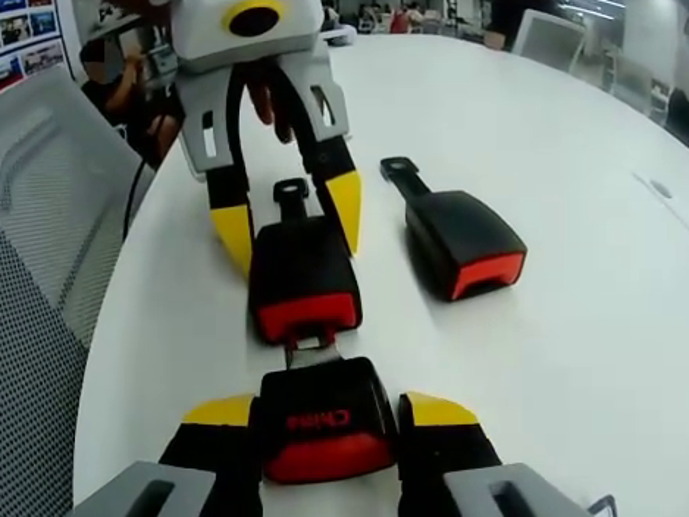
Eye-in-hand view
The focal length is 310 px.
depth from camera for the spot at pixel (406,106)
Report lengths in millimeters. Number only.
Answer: 394
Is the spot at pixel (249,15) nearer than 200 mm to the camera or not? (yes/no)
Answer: Yes
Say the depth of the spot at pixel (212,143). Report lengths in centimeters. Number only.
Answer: 15.2
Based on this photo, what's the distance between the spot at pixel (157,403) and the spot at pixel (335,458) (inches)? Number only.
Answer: 3.8
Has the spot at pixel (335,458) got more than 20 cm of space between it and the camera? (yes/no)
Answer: No
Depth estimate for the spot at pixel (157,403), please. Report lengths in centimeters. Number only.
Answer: 12.3
